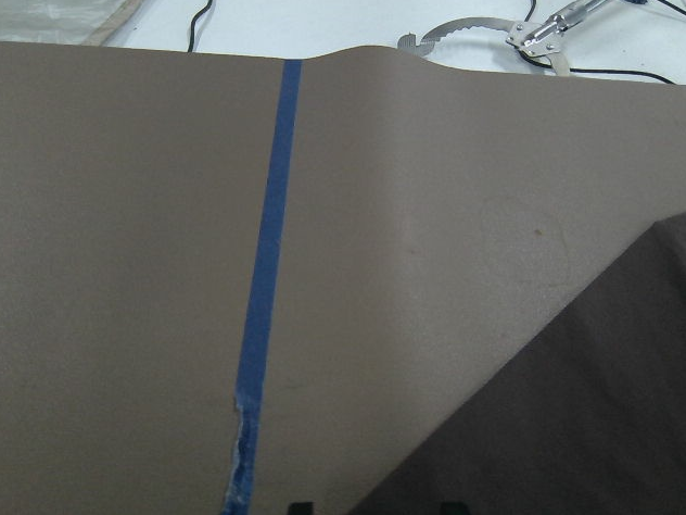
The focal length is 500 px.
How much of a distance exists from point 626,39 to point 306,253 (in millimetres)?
476

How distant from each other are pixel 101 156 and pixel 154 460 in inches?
5.84

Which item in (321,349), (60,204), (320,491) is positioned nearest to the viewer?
(320,491)

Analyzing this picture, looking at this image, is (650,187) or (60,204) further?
(650,187)

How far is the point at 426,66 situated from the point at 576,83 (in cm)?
9.0

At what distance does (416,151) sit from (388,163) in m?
0.018

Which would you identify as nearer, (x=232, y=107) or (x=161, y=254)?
(x=161, y=254)

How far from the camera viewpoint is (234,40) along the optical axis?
47.7cm

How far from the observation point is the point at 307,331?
0.199 metres

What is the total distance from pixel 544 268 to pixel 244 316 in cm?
13.1

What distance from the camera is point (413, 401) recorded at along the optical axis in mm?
186

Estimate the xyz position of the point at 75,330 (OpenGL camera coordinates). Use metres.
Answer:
(-0.103, -0.028, -0.194)

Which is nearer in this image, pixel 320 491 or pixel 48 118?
pixel 320 491

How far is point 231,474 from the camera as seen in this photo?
0.554 ft

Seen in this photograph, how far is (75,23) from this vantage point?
46.1cm

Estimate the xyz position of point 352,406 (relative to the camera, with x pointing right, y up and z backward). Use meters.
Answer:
(0.003, -0.054, -0.184)

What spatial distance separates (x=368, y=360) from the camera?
0.194 meters

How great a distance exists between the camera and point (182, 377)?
186 mm

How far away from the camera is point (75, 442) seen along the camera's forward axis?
0.172 m

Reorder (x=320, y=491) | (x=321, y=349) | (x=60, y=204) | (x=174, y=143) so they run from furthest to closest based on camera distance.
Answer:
(x=174, y=143) → (x=60, y=204) → (x=321, y=349) → (x=320, y=491)

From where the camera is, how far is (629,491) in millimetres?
173

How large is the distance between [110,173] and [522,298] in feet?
0.644

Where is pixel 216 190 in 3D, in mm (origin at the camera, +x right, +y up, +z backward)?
(-59, 31, -236)
